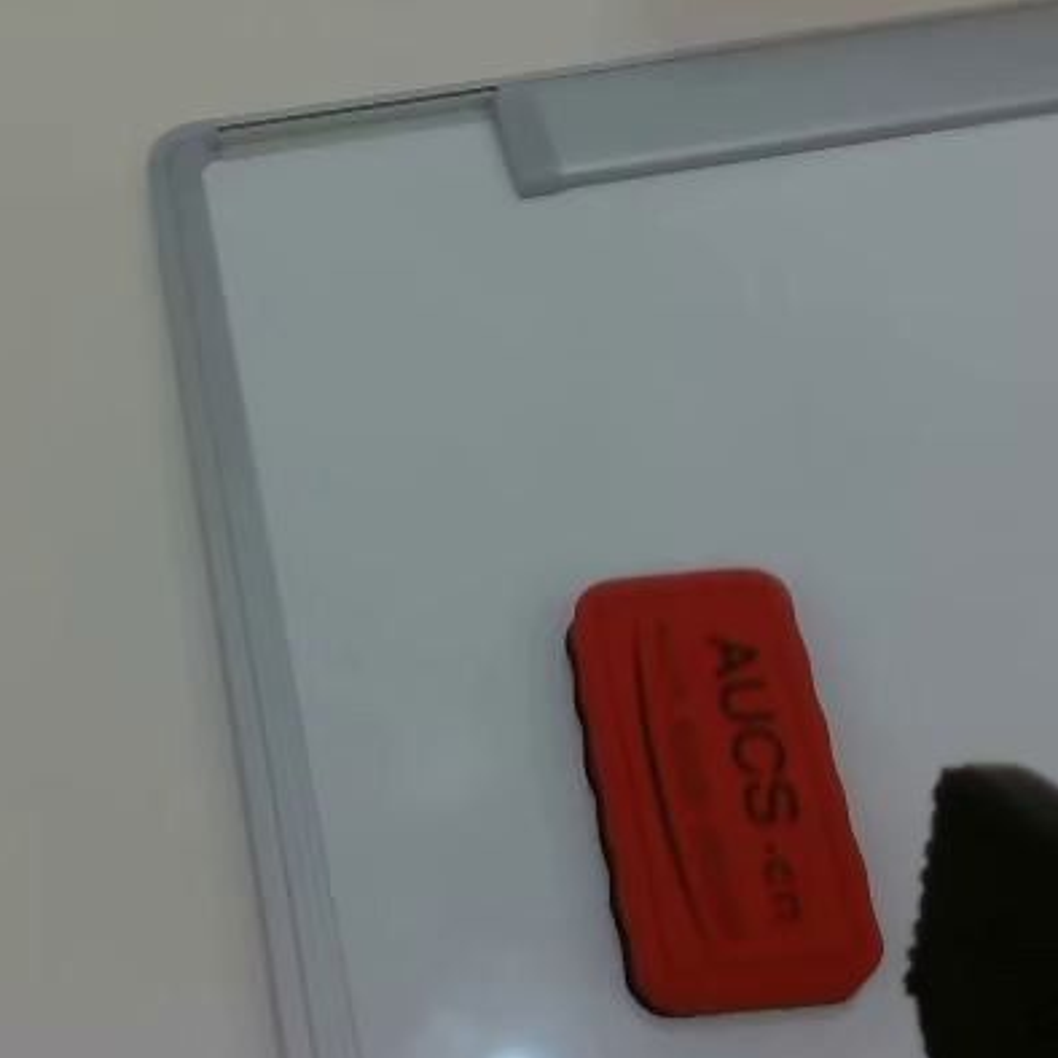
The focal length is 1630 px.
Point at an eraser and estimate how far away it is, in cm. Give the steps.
Position in the image: (723, 785)
Edge pixels: (682, 575), (763, 1008)
Apparent size = sqrt((763 - 682)^2 + (1008 - 575)^2) = 441 px
Actual size ≈ 10.1 cm
Depth = focal length * actual size / apparent size = 1630 * 10.1 / 441 = 37.3 cm
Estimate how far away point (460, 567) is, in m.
0.427
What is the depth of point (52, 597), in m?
0.424
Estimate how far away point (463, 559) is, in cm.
42.8
